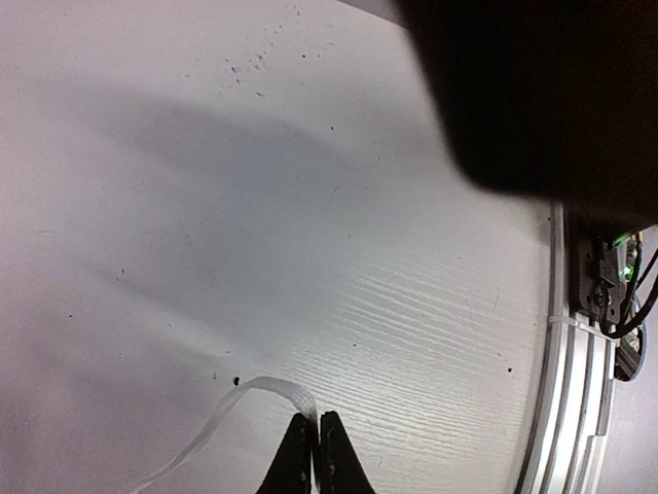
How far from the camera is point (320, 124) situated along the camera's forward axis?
9.35 inches

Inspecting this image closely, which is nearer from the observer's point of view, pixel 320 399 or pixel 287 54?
pixel 320 399

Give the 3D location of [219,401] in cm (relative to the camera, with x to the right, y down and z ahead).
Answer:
(-5.3, 8.4, 16.5)

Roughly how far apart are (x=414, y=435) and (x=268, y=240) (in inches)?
5.73

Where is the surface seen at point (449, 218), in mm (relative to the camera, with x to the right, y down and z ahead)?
(92, -16, 236)

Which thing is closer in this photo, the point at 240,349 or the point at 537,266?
the point at 240,349

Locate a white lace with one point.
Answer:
[221, 413]

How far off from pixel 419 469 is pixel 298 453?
0.503 feet

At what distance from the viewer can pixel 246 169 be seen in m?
0.213

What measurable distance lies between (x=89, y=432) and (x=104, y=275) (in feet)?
0.292

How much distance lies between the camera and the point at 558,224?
0.260 metres

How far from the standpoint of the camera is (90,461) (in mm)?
135

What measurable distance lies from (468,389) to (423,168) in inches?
6.19

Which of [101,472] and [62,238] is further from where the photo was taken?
[62,238]

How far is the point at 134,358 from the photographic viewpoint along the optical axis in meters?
0.161

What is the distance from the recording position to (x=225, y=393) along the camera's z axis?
0.549 ft

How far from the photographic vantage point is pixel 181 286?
0.592 feet

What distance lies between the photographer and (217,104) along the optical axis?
0.224 m
